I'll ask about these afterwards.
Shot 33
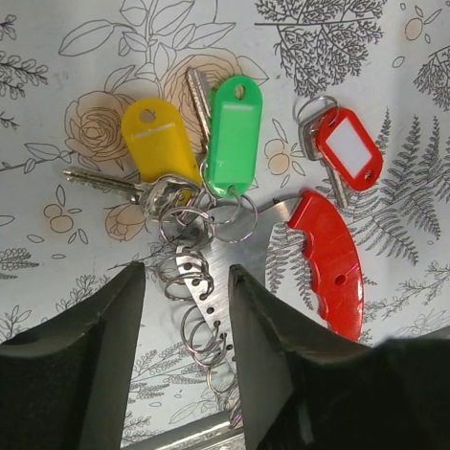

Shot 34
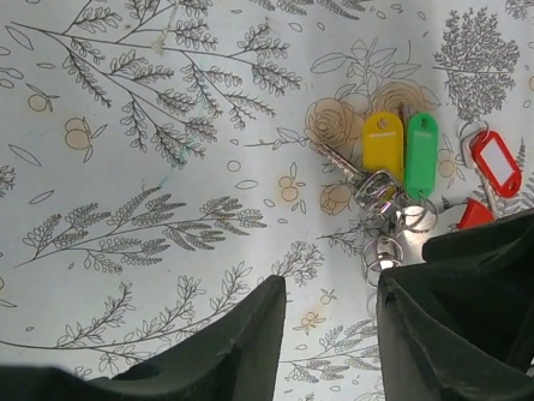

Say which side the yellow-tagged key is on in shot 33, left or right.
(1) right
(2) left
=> 2
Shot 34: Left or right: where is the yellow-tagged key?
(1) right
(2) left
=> 1
